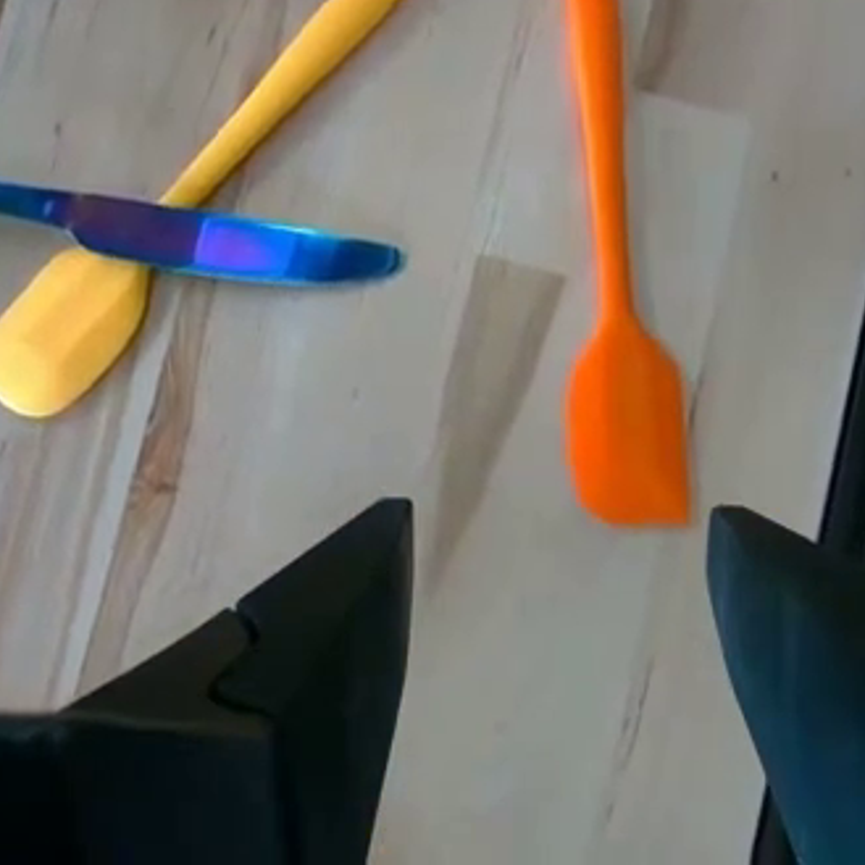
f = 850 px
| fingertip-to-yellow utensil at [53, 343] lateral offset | 15 cm to the left. |
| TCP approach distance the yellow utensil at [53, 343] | 17 cm. |
